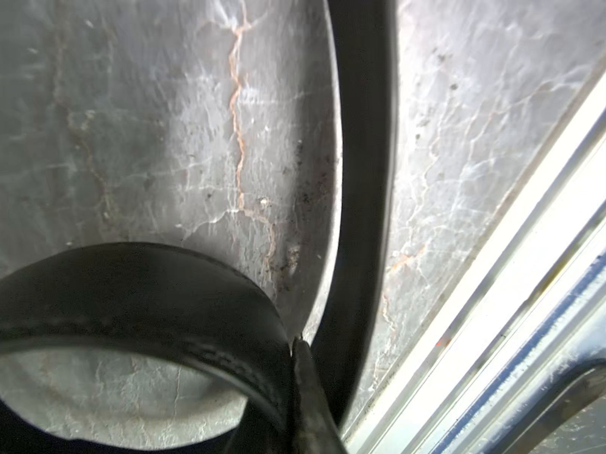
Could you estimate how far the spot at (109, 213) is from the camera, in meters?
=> The depth is 0.082 m.
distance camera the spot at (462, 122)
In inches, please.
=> Depth: 3.6 in.
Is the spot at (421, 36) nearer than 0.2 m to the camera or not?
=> Yes
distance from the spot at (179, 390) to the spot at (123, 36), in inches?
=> It comes to 5.1 in.
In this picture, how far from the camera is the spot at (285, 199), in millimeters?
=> The depth is 91 mm.
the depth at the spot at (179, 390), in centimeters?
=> 11.5 cm from the camera.
